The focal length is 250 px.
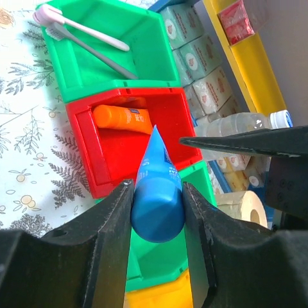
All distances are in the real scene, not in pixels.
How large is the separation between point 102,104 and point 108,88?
2.1 cm

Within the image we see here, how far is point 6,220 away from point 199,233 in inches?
9.85

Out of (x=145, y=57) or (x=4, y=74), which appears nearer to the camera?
(x=4, y=74)

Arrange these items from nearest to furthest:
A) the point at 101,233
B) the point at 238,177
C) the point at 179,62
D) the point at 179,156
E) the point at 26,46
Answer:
1. the point at 101,233
2. the point at 26,46
3. the point at 179,156
4. the point at 179,62
5. the point at 238,177

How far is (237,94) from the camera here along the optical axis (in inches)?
23.24

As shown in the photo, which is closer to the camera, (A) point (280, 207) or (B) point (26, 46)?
(A) point (280, 207)

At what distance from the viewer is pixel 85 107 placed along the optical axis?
0.985ft

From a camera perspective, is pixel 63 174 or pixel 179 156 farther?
pixel 179 156

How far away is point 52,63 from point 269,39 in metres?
0.49

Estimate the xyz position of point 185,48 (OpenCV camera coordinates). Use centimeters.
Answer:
(6.1, -20.0, 47.7)

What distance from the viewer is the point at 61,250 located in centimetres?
3.2

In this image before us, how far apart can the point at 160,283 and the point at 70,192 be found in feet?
0.52

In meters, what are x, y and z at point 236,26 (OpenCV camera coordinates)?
(0.130, -0.200, 0.390)

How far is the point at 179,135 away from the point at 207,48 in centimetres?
22.6

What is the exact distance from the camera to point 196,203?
10.7 centimetres

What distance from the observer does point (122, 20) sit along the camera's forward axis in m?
0.36

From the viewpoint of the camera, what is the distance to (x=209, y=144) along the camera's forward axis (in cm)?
16.5

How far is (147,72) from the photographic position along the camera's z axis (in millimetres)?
426

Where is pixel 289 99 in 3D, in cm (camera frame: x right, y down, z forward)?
(32.9, -13.4, 60.2)

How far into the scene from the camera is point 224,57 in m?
0.58

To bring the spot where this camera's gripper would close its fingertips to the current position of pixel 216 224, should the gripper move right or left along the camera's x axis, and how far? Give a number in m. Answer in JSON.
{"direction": "right", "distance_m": 0.018}

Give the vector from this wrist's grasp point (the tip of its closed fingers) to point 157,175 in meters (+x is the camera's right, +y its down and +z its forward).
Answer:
(0.000, -0.006, 0.004)

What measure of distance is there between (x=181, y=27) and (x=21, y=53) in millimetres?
285

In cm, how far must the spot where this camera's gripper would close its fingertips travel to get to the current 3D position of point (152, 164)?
2.9

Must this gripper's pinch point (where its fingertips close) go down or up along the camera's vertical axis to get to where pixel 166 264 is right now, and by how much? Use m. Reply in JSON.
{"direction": "down", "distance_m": 0.124}

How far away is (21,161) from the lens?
280mm

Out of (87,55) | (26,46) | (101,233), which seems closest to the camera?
(101,233)
